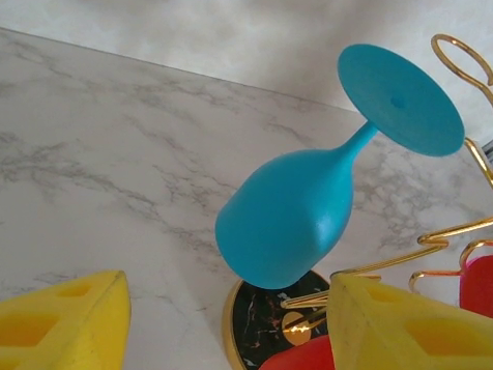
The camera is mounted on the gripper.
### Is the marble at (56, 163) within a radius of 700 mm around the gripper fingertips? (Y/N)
Y

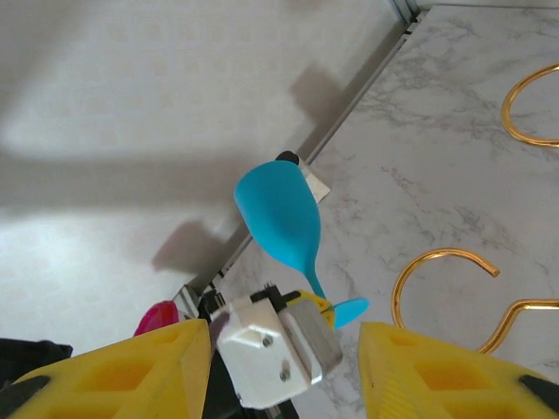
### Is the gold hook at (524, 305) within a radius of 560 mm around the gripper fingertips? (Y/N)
Y

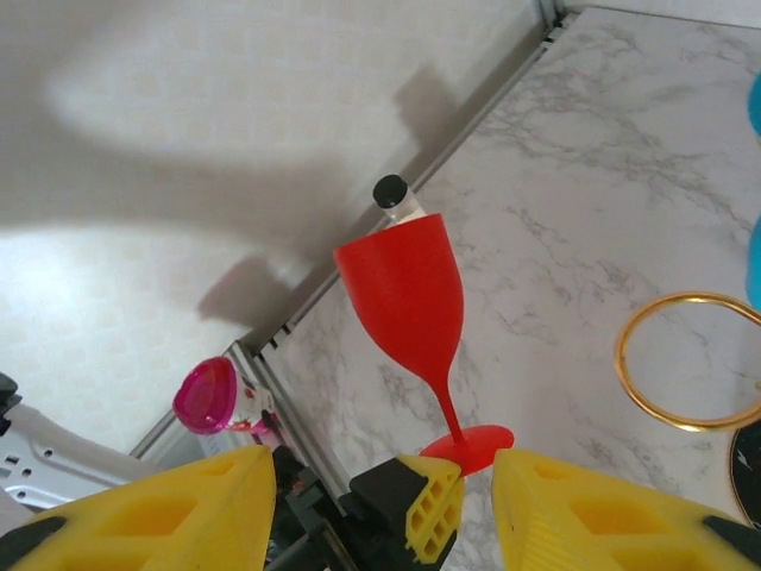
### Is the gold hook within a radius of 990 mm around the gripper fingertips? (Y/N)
Y

